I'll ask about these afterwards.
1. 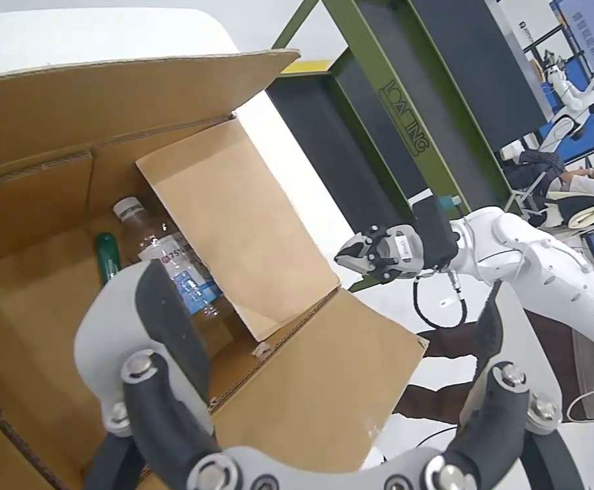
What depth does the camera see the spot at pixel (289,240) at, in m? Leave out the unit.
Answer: 0.364
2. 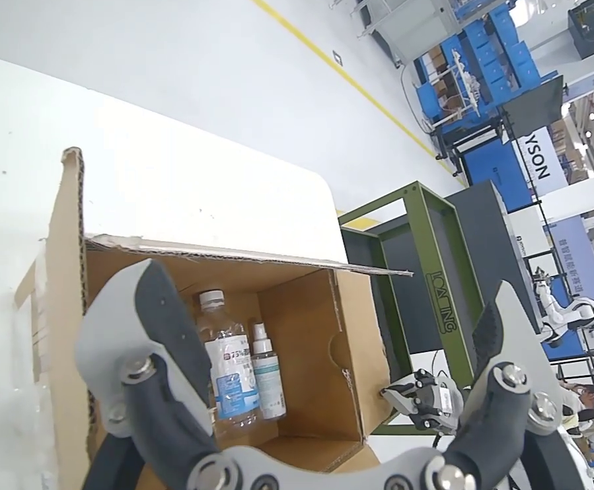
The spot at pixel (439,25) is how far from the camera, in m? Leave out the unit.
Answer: 3.619
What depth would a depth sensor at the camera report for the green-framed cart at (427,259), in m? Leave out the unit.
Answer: 0.788
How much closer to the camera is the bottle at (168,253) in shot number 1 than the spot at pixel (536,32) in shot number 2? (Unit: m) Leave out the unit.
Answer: 3.360
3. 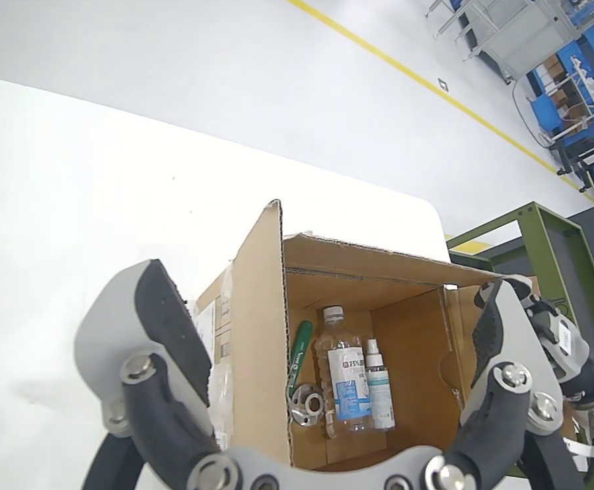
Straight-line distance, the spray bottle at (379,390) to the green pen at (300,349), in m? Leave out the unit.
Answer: 0.138
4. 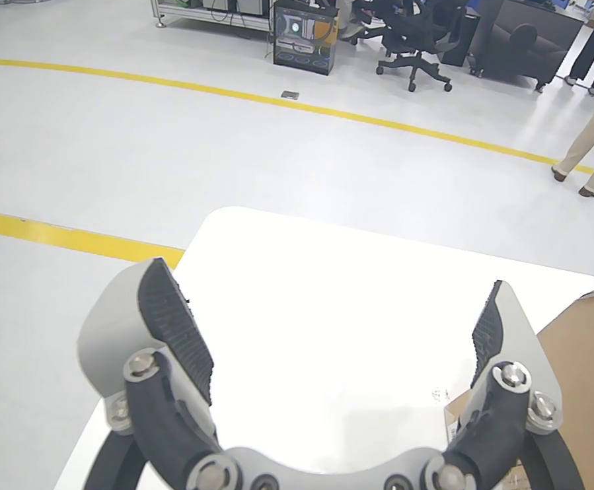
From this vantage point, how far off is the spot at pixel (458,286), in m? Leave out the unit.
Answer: 0.499
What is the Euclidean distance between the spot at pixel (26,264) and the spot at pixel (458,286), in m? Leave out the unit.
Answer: 1.498
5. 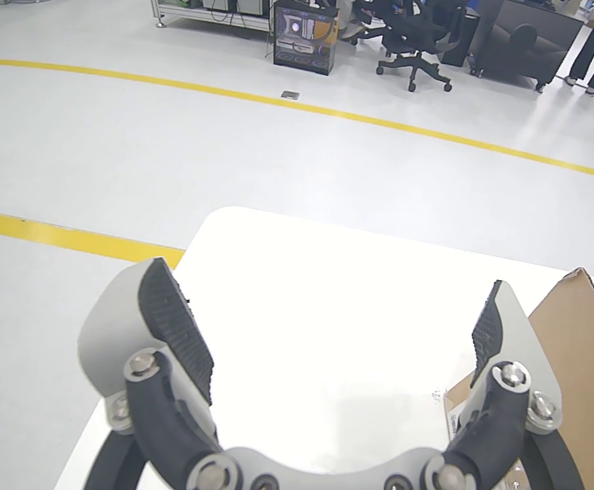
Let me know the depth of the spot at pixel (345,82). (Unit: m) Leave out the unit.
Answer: 2.442
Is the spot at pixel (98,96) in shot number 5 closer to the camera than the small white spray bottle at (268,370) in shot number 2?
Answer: no
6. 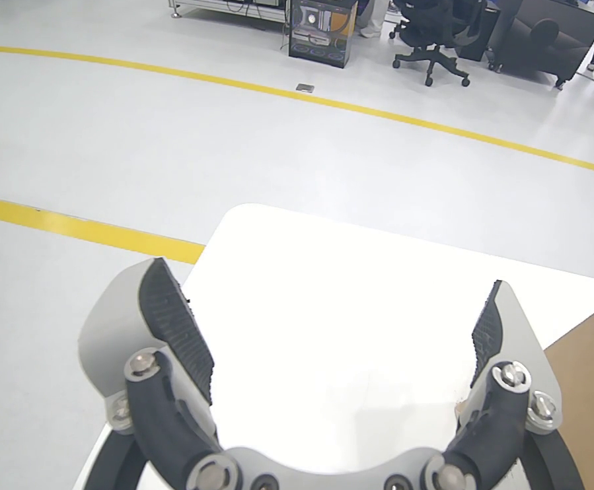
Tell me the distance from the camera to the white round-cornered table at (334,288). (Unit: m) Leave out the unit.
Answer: 0.482
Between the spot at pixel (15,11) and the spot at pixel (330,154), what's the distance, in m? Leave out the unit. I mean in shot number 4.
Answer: 3.735
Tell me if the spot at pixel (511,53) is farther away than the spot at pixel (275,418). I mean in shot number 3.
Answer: yes
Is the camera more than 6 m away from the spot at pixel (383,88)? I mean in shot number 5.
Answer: no
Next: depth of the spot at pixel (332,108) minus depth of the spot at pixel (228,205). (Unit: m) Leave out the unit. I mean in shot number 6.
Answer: 0.650
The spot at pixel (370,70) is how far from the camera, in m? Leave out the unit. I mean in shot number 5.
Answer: 2.630
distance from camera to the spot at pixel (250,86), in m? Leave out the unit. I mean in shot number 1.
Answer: 0.312
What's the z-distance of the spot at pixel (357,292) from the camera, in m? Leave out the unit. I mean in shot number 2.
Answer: 0.455
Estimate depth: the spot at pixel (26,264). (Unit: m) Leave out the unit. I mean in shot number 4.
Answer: 1.256
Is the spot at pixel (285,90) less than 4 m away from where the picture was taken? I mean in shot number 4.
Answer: yes
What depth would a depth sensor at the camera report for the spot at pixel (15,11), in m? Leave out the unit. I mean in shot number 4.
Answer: 3.241
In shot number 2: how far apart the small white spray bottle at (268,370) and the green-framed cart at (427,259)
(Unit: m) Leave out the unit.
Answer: 0.534
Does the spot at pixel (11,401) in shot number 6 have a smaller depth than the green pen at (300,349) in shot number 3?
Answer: no
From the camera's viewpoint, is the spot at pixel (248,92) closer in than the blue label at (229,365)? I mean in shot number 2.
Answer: no
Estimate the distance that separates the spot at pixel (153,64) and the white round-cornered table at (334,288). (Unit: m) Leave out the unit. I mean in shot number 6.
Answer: 2.575
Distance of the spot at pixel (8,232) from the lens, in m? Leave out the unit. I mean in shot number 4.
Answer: 1.354
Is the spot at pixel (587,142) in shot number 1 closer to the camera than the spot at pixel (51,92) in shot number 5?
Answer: no
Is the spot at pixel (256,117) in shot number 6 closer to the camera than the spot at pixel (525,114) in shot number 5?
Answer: yes
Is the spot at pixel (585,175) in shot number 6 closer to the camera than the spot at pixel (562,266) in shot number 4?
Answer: no
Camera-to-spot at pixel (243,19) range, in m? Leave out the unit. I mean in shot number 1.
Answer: 1.677
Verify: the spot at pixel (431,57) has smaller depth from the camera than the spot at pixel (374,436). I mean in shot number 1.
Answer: no
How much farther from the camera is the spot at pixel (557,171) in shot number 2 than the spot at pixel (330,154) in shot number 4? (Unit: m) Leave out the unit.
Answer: 2.838
